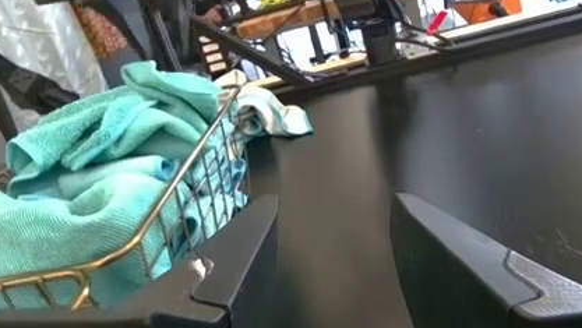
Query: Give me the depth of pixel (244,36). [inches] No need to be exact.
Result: I'd estimate 73 in.
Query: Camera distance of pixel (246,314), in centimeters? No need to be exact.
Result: The camera is 7 cm from pixel (246,314).
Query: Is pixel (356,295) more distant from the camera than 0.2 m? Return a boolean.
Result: True
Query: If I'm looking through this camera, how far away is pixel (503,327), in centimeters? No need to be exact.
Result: Somewhere near 6 cm.
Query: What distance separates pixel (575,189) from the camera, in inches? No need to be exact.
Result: The depth is 14 in.
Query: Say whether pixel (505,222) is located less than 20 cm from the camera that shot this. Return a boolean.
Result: False
